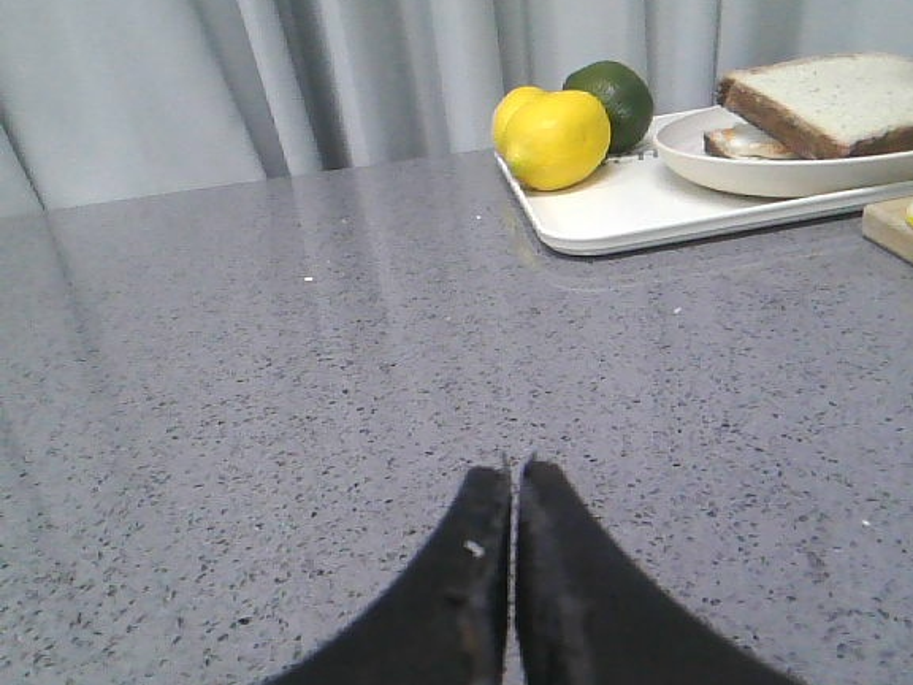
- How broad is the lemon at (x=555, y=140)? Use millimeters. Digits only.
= 73
